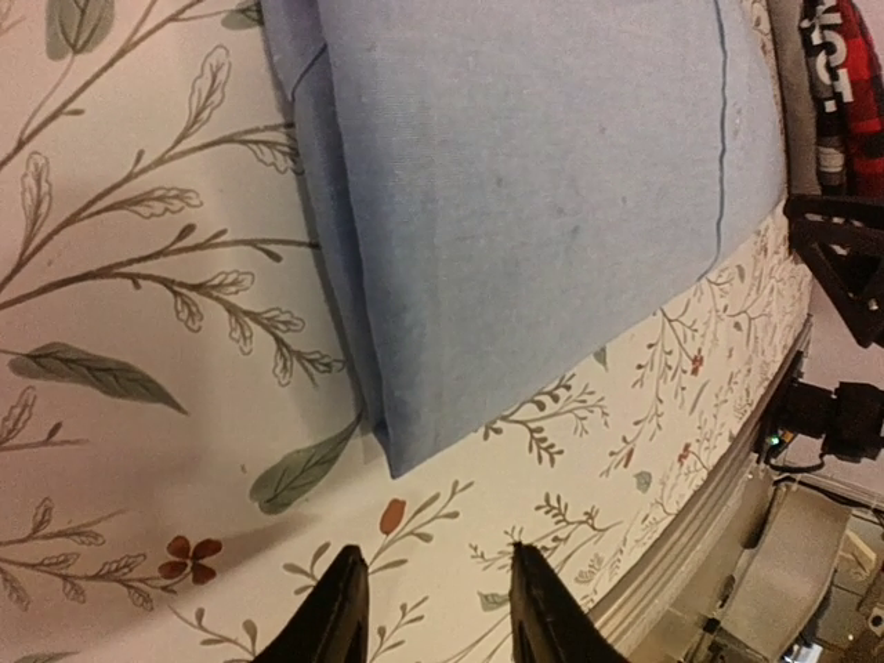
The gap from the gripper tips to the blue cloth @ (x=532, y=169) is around 8.5 centimeters.
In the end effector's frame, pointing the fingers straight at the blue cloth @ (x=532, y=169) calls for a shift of 1.8 centimeters to the right and 7.7 centimeters up.
